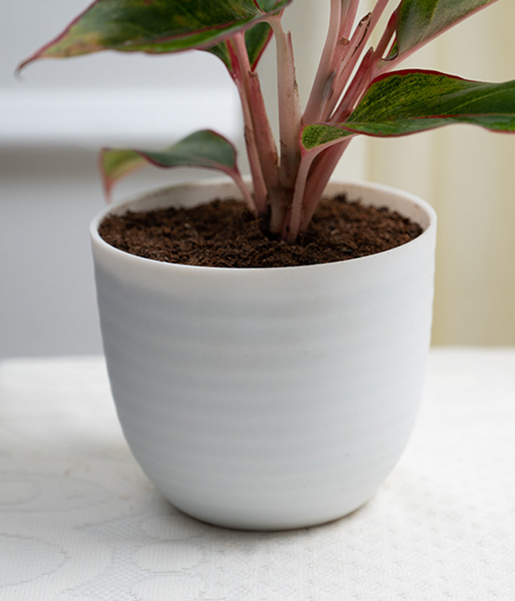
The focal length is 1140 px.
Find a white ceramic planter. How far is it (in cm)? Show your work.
Location: (268, 371)
Endpoints: (112, 390), (427, 349)
Apparent span = √((427 − 112)² + (390 − 349)²) = 318 px
True span ≈ 10.7 cm
Depth = focal length × true span ÷ apparent span = 1140 × 10.7 ÷ 318 = 38.4 cm
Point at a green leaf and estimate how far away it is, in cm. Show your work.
Location: (171, 157)
Endpoints: (100, 166), (235, 149)
Apparent span = √((235 − 100)² + (166 − 149)²) = 136 px
True span ≈ 5.4 cm
Depth = focal length × true span ÷ apparent span = 1140 × 5.4 ÷ 136 = 45.3 cm
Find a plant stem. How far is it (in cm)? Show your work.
Location: (261, 135)
Endpoints: (239, 34), (280, 229)
Apparent span = √((280 − 239)² + (229 − 34)²) = 199 px
True span ≈ 7.1 cm
Depth = focal length × true span ÷ apparent span = 1140 × 7.1 ÷ 199 = 40.7 cm
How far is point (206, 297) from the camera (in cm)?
37.0
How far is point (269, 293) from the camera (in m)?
0.367
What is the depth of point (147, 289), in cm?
37.9
